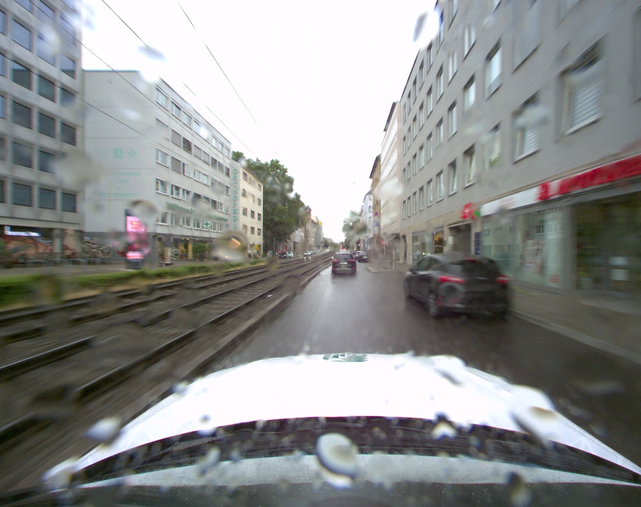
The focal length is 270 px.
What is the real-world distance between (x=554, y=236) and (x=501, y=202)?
2793 mm

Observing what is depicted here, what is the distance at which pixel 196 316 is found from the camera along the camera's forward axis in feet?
23.9

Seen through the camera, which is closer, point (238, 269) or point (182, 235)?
point (238, 269)

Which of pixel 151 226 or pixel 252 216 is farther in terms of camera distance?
pixel 252 216

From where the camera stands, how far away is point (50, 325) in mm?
6674

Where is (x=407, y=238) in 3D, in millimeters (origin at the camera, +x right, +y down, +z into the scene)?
(8677, -1499, 26148)

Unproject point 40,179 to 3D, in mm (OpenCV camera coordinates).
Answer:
(-24788, -6570, 26290)

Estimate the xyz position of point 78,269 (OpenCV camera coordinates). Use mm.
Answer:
(-18851, 1202, 22937)

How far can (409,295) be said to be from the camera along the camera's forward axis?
8479mm

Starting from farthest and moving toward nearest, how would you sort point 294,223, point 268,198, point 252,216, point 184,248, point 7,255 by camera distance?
point 268,198, point 294,223, point 252,216, point 184,248, point 7,255

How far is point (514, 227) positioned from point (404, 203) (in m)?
19.4

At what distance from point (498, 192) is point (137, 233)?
25.1m

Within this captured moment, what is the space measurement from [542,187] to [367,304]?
20.9 feet

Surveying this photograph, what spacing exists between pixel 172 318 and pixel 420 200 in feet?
65.7

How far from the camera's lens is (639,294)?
22.3 ft

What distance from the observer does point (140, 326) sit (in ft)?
19.7

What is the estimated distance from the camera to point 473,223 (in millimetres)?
12346

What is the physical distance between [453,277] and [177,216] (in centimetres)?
3553

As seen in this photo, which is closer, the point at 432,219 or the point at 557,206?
the point at 557,206

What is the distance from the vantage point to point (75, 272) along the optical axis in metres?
20.0

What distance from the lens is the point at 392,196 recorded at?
3287 cm

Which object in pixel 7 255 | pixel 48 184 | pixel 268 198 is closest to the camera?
pixel 7 255

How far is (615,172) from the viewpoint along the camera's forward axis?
5.51 meters
